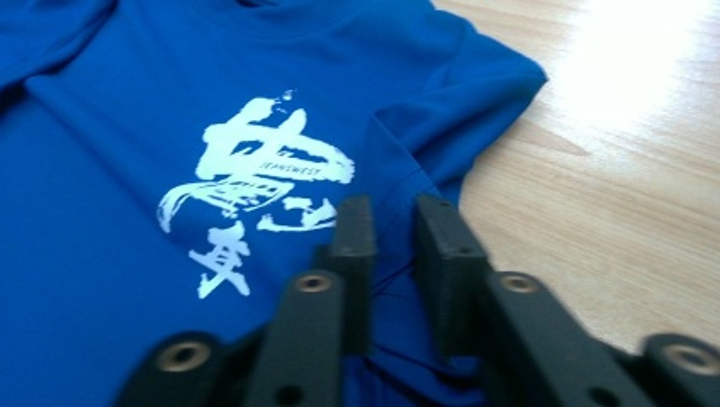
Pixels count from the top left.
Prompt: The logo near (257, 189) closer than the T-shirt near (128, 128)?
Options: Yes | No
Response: Yes

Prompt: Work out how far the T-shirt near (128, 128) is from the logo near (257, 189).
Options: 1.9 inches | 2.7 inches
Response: 2.7 inches

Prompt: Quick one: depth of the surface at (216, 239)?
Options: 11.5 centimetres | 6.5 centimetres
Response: 11.5 centimetres

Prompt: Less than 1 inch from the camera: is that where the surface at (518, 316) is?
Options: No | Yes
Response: No

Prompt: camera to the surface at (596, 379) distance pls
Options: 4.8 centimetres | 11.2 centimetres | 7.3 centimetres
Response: 4.8 centimetres

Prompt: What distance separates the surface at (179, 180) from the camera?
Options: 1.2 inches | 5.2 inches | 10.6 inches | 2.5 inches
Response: 5.2 inches

